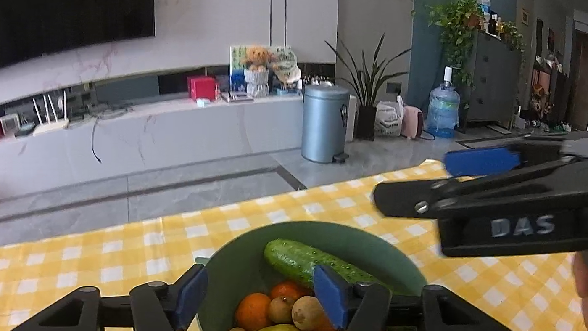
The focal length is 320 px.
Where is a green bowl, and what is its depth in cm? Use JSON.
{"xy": [242, 251], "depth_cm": 30.0}
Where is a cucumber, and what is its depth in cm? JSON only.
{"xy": [297, 262], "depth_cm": 27.8}
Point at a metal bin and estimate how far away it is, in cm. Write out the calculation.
Location: (324, 125)
Opposite edges: (302, 121), (347, 123)
Apparent span = sqrt((347 - 302)**2 + (123 - 121)**2) = 45 px
Physical span ~ 24.3 cm
Distance = focal length * physical span / apparent span = 320 * 24.3 / 45 = 172.8 cm
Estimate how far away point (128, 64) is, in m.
1.51
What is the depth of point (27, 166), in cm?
128.8
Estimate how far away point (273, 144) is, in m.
1.79
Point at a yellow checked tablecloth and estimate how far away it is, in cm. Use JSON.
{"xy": [49, 272], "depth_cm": 34.7}
